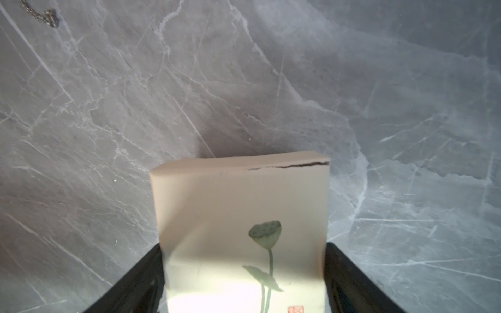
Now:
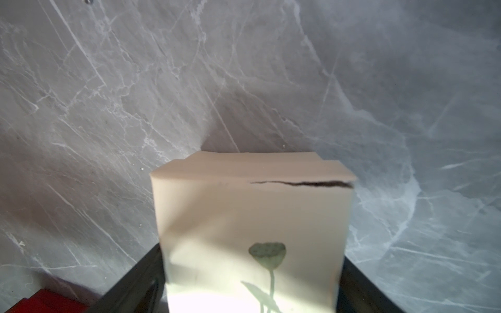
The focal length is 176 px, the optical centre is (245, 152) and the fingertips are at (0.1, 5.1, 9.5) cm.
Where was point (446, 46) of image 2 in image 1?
[362, 44]
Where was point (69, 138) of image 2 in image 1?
[32, 159]
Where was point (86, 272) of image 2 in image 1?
[54, 311]
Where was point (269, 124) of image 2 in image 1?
[235, 121]
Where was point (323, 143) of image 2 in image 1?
[283, 132]
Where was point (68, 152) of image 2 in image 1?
[32, 174]
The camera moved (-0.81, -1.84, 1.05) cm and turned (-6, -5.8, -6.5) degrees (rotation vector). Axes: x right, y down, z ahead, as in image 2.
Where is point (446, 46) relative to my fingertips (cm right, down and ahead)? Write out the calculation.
Match in image 1: (362, 44)
Lens distortion: small
Without the rotation = (362, 44) rotated by (6, 5.8, 6.5) degrees = (415, 24)
Shift in x = 415 - 446 = -31 px
Pixels from centre = 415 - 245 = 170 px
Depth = (focal length * move right - pixels from centre * move ahead) / shift = (176 * (-0.81) - 170 * 1.05) / (-31) = (-142.56 - 178.5) / (-31) = -321.06 / (-31) = 10.4 cm
Right of the camera ≈ 12.0 cm
Down from the camera ≈ -5.9 cm
From the fingertips = (right, down, depth) - fingertips = (12.0, -5.9, 10.4) - (0.1, 5.1, 9.5) = (11.9, -11.0, 0.9) cm
Would the fingertips close on that exact spot? no
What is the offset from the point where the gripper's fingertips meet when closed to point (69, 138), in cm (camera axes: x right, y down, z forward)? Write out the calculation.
Match in image 1: (32, 159)
Lens distortion: small, but non-square pixels can throw off triangulation
Estimated depth ≈ 14.8 cm
Right of the camera = (x - centre x) * depth / focal length = (69 - 245) * 14.8 / 176 = -14.8 cm
Down from the camera = (y - centre y) * depth / focal length = (138 - 152) * 14.8 / 176 = -1.2 cm
From the fingertips = (right, down, depth) - fingertips = (-14.8, -1.2, 14.8) - (0.1, 5.1, 9.5) = (-14.9, -6.3, 5.3) cm
Would the fingertips close on that exact spot? no
